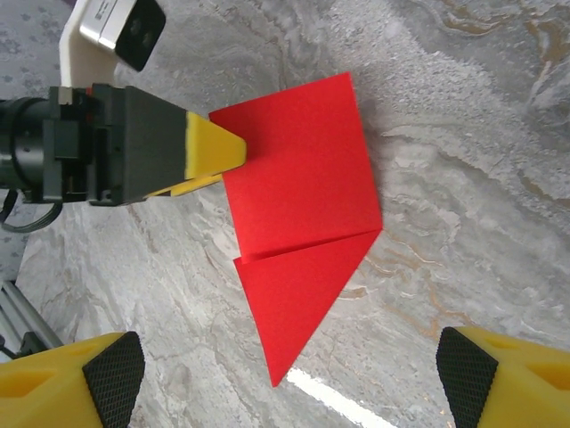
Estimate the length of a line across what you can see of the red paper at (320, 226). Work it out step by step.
Real size ≈ 9.1 cm
Opposite edges: (240, 245), (379, 213)
Size in pixels = √((379 - 240)² + (245 - 213)²) = 143 px
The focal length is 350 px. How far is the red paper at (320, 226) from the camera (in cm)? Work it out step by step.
Depth = focal length × real size / size in pixels = 350 × 9.1 / 143 = 22.3 cm
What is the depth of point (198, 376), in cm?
28.7
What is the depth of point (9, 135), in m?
0.190
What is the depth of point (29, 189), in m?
0.207
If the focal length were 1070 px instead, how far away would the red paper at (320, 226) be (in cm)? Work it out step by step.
Depth = focal length × real size / size in pixels = 1070 × 9.1 / 143 = 68.1 cm
